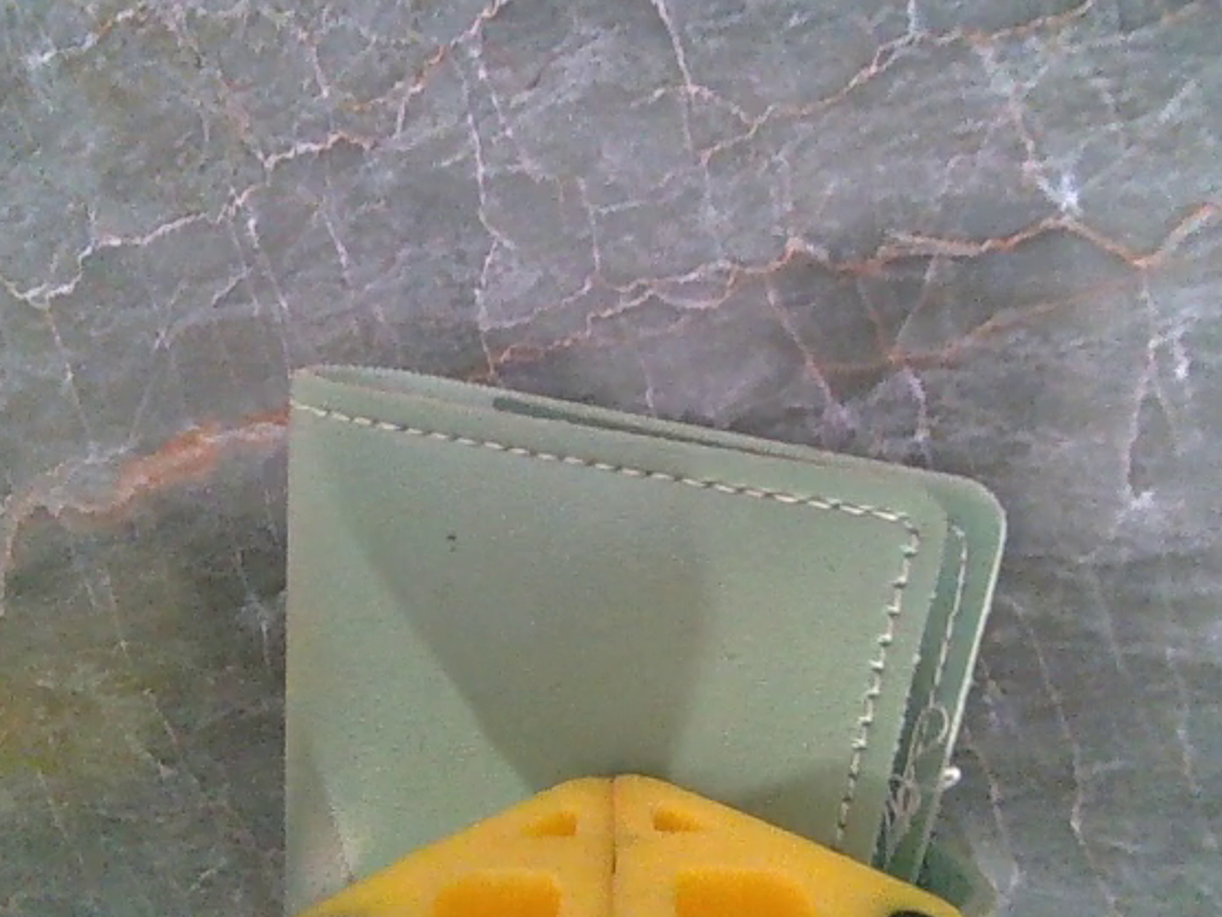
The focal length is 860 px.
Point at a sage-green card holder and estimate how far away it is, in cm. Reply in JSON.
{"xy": [543, 590], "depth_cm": 9.3}
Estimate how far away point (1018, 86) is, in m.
0.082
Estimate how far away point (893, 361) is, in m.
0.090
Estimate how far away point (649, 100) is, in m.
0.093
